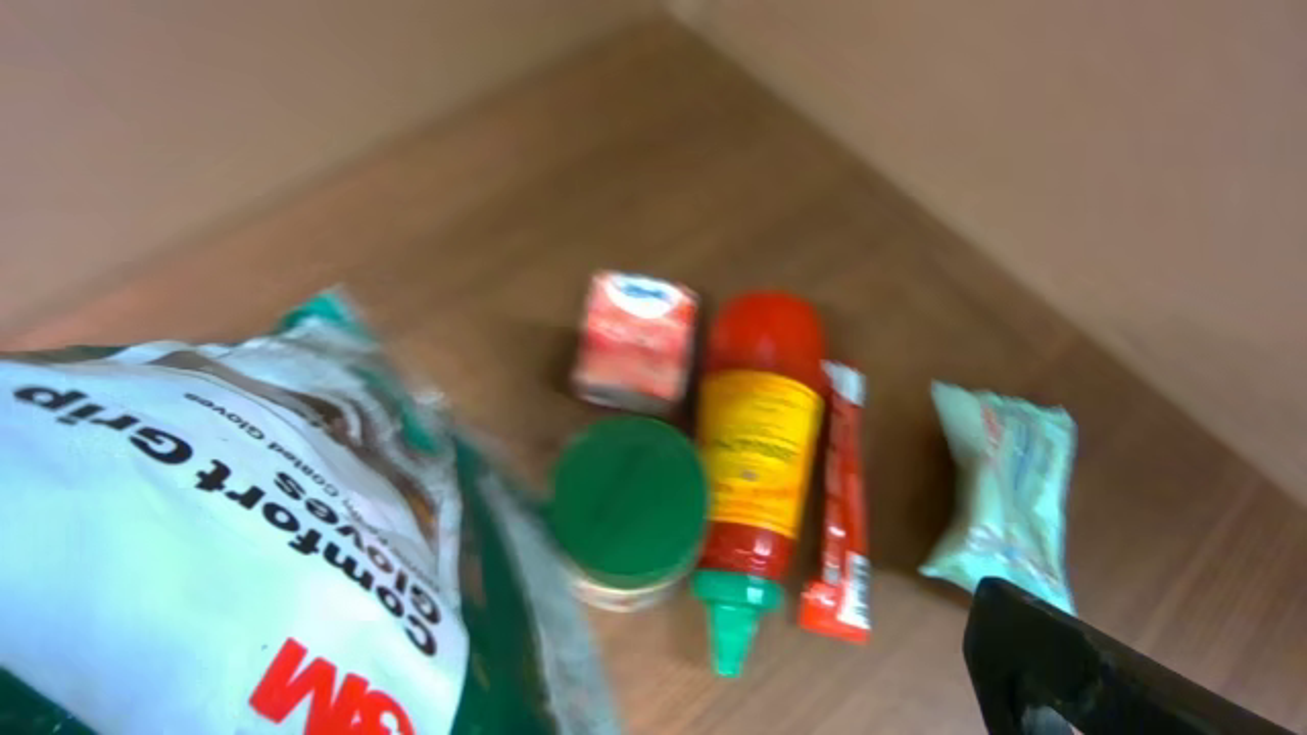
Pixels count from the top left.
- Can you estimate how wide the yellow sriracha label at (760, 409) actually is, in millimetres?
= 54
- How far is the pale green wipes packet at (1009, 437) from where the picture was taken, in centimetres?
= 33.8
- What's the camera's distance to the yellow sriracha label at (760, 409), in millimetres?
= 321
